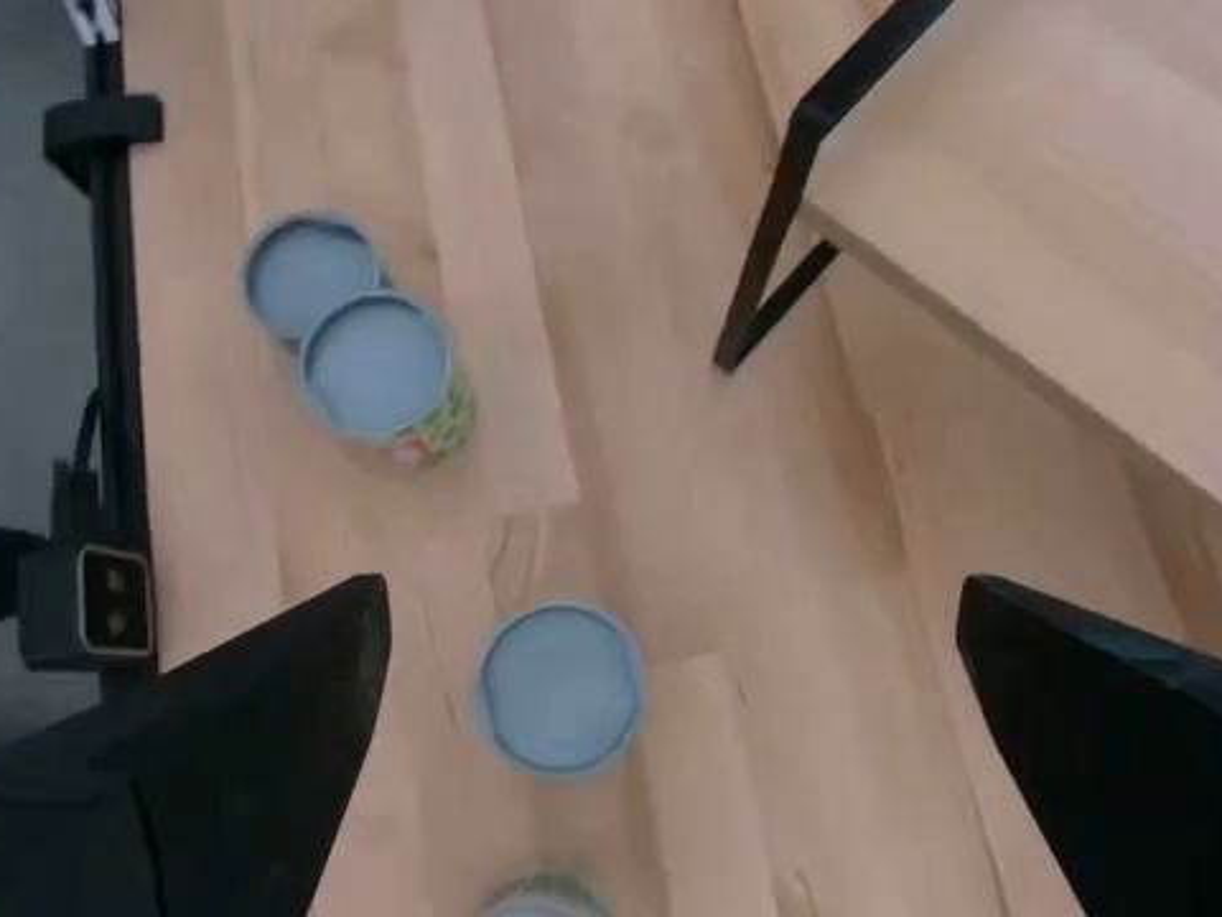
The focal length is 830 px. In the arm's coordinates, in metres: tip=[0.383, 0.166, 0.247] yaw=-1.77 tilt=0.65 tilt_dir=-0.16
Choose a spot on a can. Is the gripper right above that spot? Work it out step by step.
Can: pixel (388, 393)
Going straight down, the gripper lands at: (655, 676)
Gap right in the image ≈ -0.111 m
Gap up in the image ≈ 0.113 m
Image right, in the arm's axes = (cos(yaw), sin(yaw)) = (cos(-1.77), sin(-1.77)) = (-0.198, -0.980)
Image up, in the arm's axes = (-sin(yaw), cos(yaw)) = (0.980, -0.198)
Move = gap right · image right + gap up · image up = -0.111 · (-0.198, -0.980) + 0.113 · (0.980, -0.198) = (0.133, 0.086) m
Goal = tip + move = (0.383, 0.166) + (0.133, 0.086) = (0.516, 0.252) m
Distance to move = √(0.133² + 0.086²) = 0.158 m
Lined up (within 0.02 m)? 0.158 ≥ 0.02, so no
